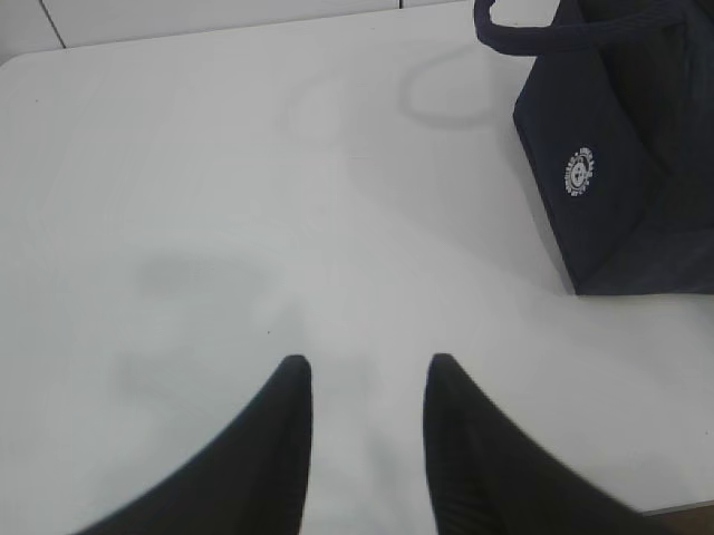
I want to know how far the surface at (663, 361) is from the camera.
Depth: 12.7 inches.
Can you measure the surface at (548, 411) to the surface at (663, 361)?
They're about 3.1 inches apart.
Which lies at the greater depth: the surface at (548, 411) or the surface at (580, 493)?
The surface at (548, 411) is the farther one.
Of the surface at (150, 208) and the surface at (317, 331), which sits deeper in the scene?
The surface at (150, 208) is the farther one.
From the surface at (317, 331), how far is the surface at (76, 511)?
They're about 6.1 inches apart.
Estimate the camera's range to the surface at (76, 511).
Close to 11.1 inches.
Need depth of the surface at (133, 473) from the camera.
I'd say 11.5 inches.
